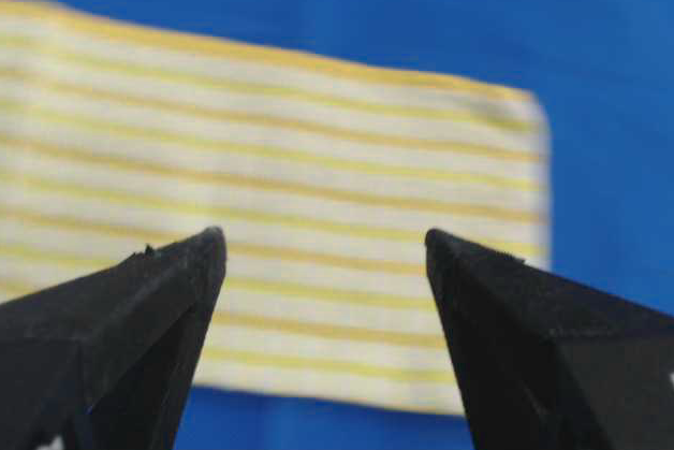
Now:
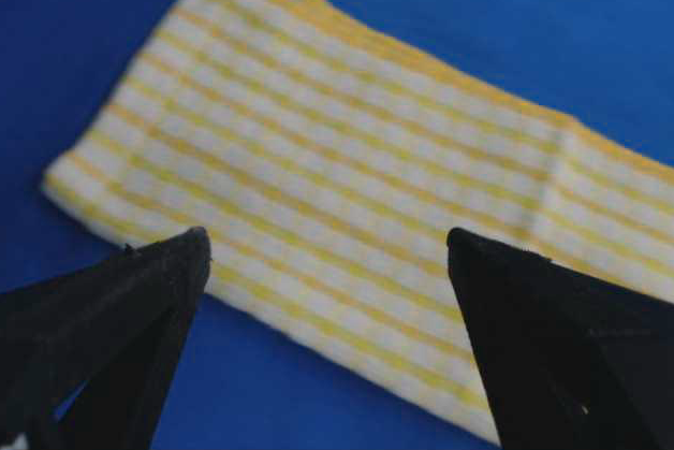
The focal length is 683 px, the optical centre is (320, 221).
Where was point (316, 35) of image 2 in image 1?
out of view
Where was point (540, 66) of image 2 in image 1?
out of view
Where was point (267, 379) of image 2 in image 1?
out of view
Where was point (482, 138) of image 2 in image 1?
out of view
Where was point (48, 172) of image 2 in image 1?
out of view
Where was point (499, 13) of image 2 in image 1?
out of view
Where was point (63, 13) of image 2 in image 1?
out of view
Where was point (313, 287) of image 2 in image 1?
out of view
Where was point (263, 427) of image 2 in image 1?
out of view
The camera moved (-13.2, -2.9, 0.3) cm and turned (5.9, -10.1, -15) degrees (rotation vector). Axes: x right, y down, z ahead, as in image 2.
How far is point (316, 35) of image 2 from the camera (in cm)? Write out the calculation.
In image 1: out of view, so can't triangulate
Depth by eye ~ 29.4 cm
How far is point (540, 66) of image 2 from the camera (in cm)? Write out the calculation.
In image 1: out of view, so can't triangulate
Depth by eye ~ 30.1 cm
